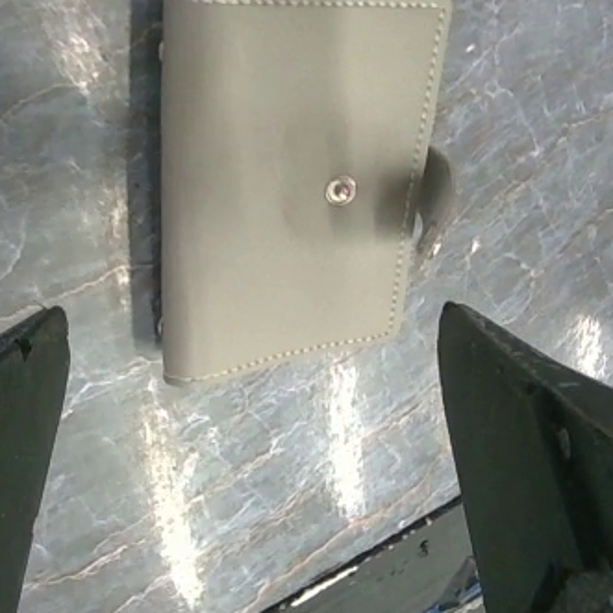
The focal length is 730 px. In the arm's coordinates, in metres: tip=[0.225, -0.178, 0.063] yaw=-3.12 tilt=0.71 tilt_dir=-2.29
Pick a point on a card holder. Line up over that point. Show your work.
Card holder: pixel (300, 89)
Spot straight below the gripper: (169, 260)
Gap right in the picture: about 0.033 m
Gap up in the picture: about 0.041 m
Picture right, in the arm's axes = (cos(yaw), sin(yaw)) = (cos(-3.12), sin(-3.12)) = (-1.000, -0.022)
Picture up, in the arm's axes = (-sin(yaw), cos(yaw)) = (0.022, -1.000)
Move = gap right * picture right + gap up * picture up = 0.033 * (-1.000, -0.022) + 0.041 * (0.022, -1.000) = (-0.032, -0.042) m
New position = tip + move = (0.225, -0.178) + (-0.032, -0.042) = (0.193, -0.220) m
Distance to move = sqrt((-0.032)^2 + (-0.042)^2) = 0.053 m
Lined up to begin with (within 0.02 m)? 0.053 >= 0.02, so no
